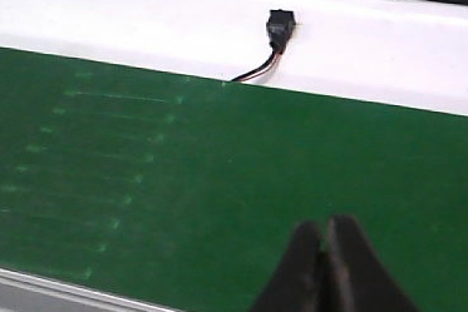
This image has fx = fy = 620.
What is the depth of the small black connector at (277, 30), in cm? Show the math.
Real size ≈ 3.4 cm
Endpoints: (272, 48), (285, 10)
Apparent size = √((285 − 272)² + (48 − 10)²) = 40 px
Distance from the camera = focal length × real size ÷ apparent size = 620 × 3.4 ÷ 40 = 52.7 cm
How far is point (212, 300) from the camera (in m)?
0.303
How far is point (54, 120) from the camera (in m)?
0.388
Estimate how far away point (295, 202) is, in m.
0.334
